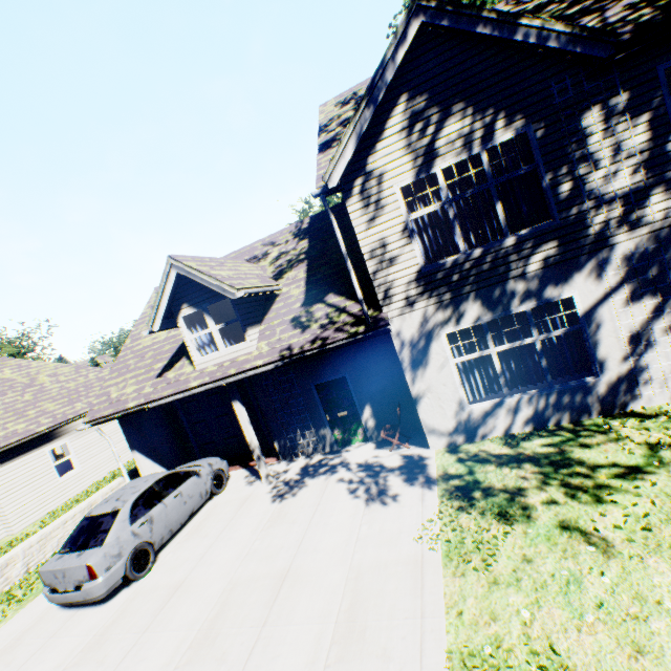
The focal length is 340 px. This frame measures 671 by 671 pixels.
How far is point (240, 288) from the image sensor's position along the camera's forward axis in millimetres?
8773

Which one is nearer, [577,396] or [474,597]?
[474,597]

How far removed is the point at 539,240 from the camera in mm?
7082

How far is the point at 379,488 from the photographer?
7.70 metres

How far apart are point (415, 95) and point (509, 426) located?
25.2 feet

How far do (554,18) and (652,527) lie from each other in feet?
35.4

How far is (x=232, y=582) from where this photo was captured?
6383mm

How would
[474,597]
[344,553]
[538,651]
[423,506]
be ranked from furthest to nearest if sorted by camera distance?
[423,506]
[344,553]
[474,597]
[538,651]

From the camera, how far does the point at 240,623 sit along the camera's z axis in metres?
5.40

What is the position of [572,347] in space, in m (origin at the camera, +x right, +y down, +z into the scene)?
(5.33, 0.27, 7.54)

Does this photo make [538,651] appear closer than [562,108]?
Yes

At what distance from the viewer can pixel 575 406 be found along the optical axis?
7492mm

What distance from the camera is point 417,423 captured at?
32.0 feet

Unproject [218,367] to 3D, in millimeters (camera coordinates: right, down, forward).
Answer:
(-3386, 926, 9719)

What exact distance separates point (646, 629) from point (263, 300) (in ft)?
33.2

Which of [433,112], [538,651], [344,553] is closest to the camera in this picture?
[538,651]

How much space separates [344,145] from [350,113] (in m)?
4.18

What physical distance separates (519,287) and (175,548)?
33.3ft

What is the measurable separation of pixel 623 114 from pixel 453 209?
3321mm

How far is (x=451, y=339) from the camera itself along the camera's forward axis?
8156 mm

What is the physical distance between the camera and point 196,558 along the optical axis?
7.54 metres

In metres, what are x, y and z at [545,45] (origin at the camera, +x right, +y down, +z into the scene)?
(3.79, -5.23, 6.05)

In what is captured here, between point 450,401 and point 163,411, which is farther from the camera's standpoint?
point 163,411
